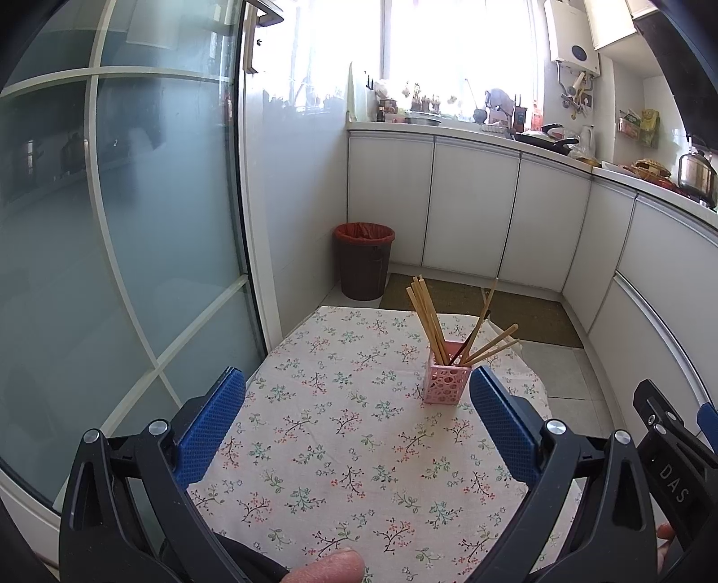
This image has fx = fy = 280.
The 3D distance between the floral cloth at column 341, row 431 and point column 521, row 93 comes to 80.7 in.
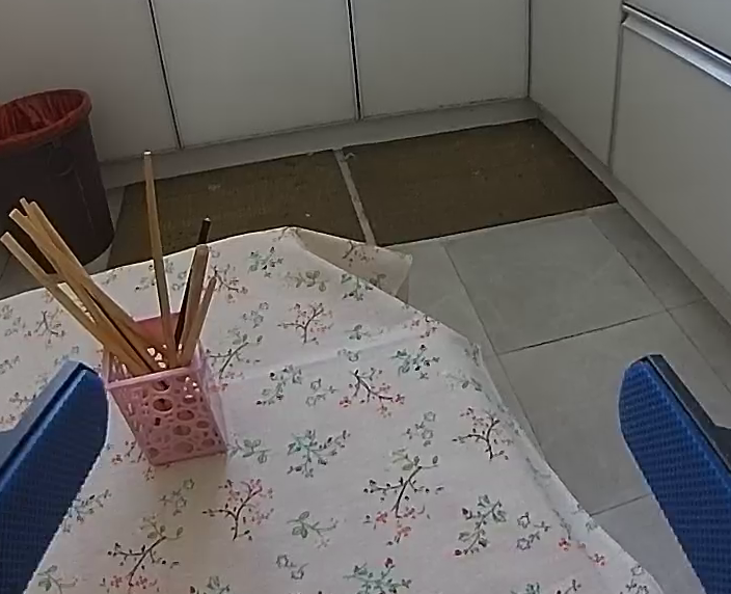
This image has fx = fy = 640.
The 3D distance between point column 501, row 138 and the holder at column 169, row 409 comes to 45.7 in.
